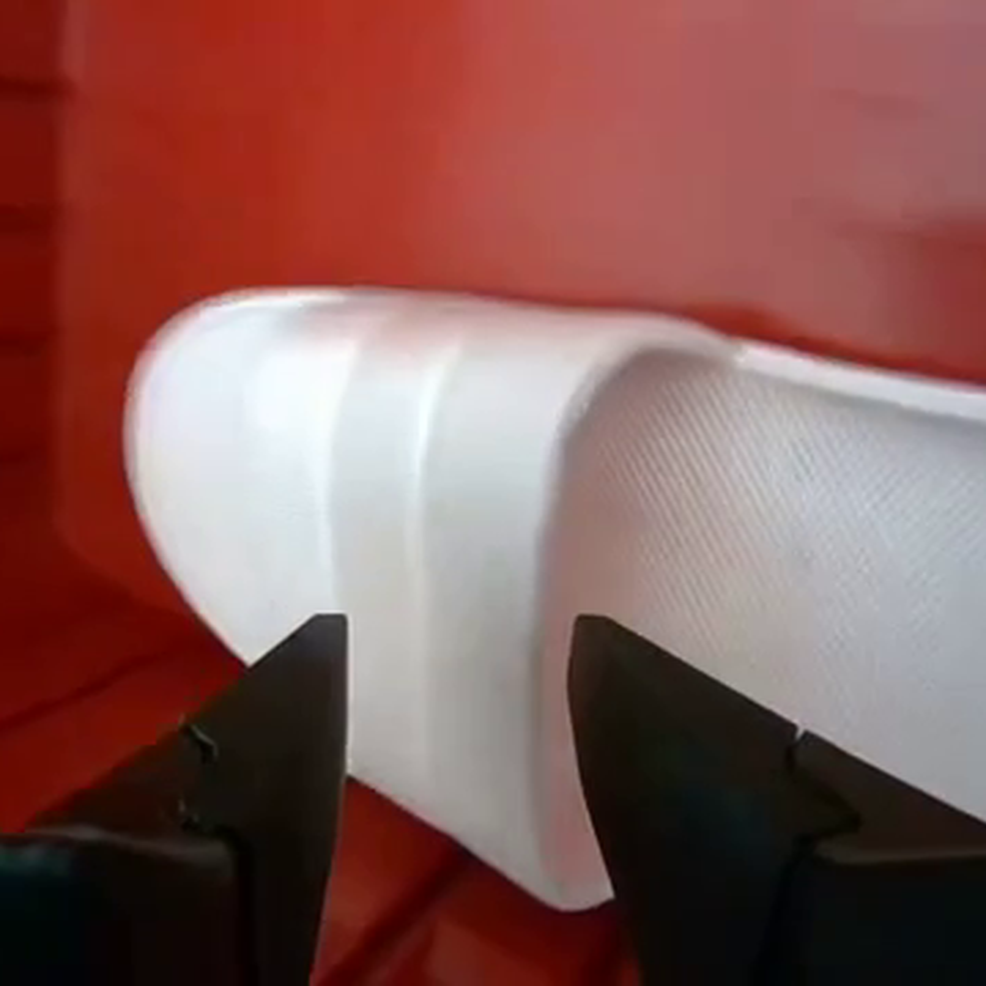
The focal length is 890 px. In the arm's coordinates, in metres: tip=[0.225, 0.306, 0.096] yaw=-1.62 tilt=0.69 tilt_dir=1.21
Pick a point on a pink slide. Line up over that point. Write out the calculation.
Pink slide: at (677, 592)
Going straight down, the gripper lands at: (667, 563)
Error right in the image ≈ 0.001 m
Error up in the image ≈ -0.006 m
Image right, in the arm's axes = (cos(yaw), sin(yaw)) = (cos(-1.62), sin(-1.62)) = (-0.049, -0.999)
Image up, in the arm's axes = (-sin(yaw), cos(yaw)) = (0.999, -0.049)
Move = error right * image right + error up * image up = 0.001 * (-0.049, -0.999) + (-0.006) * (0.999, -0.049) = (-0.006, -0.001) m
New position = tip + move = (0.225, 0.306) + (-0.006, -0.001) = (0.219, 0.305) m
Distance to move = sqrt((-0.006)^2 + (-0.001)^2) = 0.006 m
Lined up before moving (within 0.02 m)? 0.006 < 0.02, so yes
